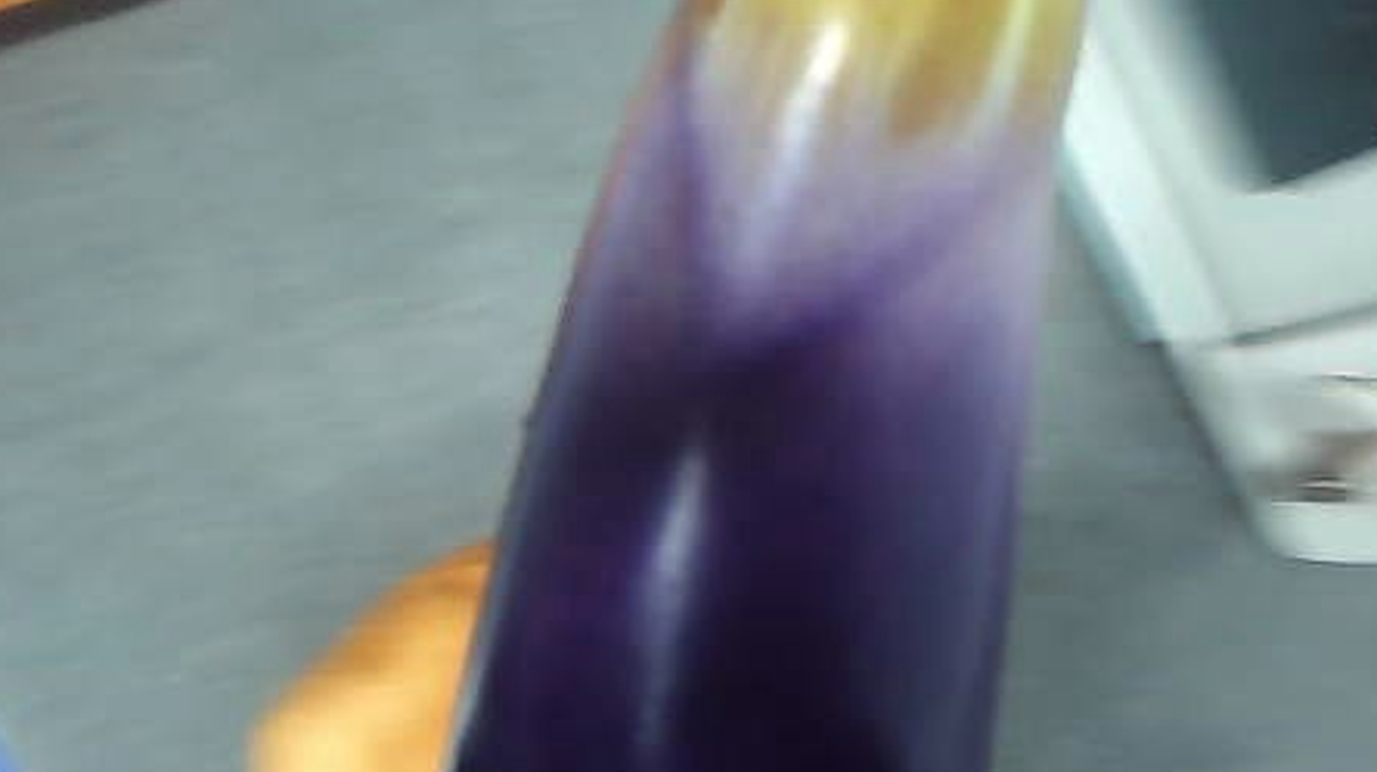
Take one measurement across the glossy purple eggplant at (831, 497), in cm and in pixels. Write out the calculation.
Physical size ≈ 3.2 cm
Opposite edges: (520, 469), (1014, 514)
Size in pixels = √((1014 - 520)² + (514 - 469)²) = 496 px
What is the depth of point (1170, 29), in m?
0.336
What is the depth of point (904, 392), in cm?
8.3
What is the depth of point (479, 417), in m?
0.357
